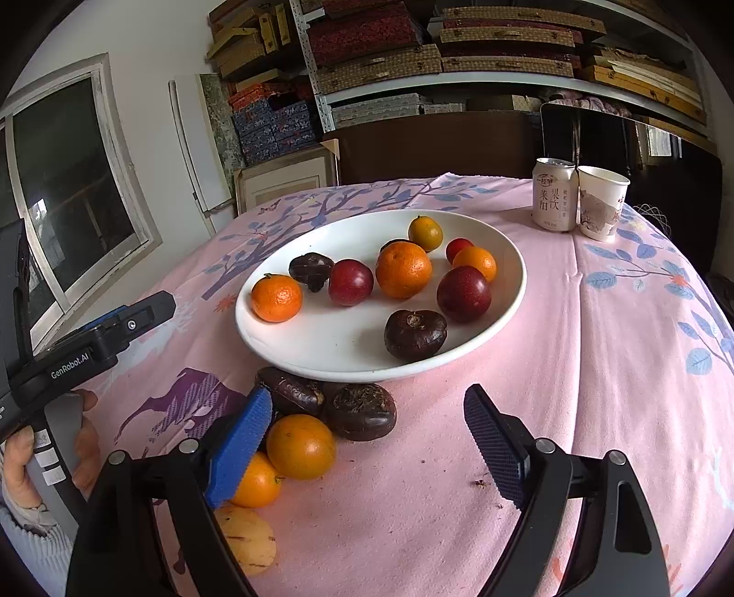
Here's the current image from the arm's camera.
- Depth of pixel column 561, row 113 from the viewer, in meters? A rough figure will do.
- Around 0.62 m
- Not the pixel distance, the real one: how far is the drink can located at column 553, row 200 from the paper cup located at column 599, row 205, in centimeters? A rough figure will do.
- Around 6 cm
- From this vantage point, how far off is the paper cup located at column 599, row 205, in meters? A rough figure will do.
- Around 0.23 m
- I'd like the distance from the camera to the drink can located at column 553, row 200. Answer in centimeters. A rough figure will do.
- Around 27 cm
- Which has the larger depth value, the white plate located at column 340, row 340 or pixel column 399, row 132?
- Pixel column 399, row 132
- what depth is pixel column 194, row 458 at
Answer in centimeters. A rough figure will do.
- Around 6 cm
